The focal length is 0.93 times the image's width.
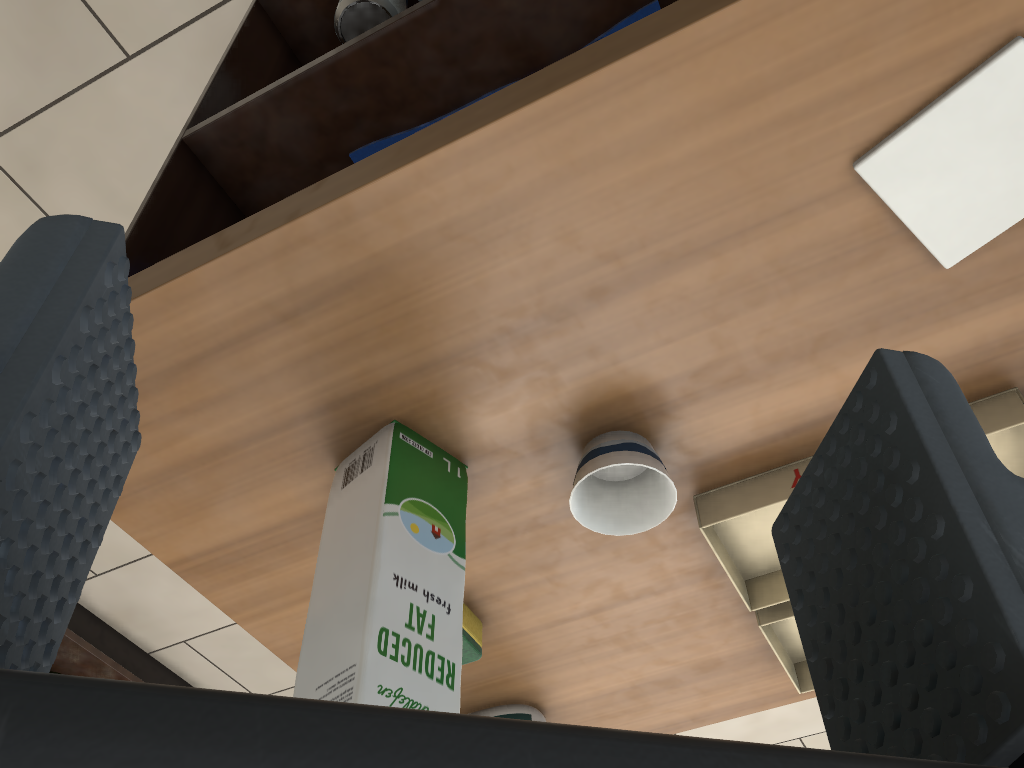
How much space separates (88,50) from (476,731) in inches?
60.16

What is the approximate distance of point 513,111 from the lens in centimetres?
48.6

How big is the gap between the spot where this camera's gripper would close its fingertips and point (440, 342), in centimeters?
45.5

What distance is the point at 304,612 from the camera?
2.506 ft

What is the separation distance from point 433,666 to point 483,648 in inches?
11.35

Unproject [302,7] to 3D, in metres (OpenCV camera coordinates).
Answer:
(-0.267, -0.481, 1.222)

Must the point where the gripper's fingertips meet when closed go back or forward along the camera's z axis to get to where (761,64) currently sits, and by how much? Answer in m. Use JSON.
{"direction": "forward", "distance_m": 0.339}

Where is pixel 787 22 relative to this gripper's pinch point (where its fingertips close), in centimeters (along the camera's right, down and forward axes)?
(13.4, -17.4, 32.5)

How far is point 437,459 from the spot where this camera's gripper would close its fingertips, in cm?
50.4

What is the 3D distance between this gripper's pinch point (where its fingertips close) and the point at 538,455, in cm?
52.0

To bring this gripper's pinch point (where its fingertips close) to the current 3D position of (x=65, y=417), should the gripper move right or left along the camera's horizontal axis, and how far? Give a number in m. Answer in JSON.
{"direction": "left", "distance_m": 0.045}

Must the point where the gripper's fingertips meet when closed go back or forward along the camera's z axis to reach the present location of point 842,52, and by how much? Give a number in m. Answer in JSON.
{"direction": "forward", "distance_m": 0.335}

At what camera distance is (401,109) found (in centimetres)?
91.0

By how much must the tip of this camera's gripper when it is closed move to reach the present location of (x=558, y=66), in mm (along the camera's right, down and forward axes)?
(27, -167, 366)

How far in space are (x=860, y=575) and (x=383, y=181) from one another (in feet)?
1.402

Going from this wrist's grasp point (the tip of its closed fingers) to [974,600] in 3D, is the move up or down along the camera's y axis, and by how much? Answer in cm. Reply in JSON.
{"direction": "down", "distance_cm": 2.1}

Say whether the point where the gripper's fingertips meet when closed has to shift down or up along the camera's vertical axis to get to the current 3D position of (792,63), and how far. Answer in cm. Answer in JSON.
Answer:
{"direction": "up", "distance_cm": 15.9}

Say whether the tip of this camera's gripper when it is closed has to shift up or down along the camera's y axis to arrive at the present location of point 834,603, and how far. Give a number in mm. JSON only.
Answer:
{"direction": "down", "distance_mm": 27}

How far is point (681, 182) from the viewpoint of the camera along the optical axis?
20.18 inches

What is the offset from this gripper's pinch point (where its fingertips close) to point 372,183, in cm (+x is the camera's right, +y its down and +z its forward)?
(-7.2, -10.9, 38.0)
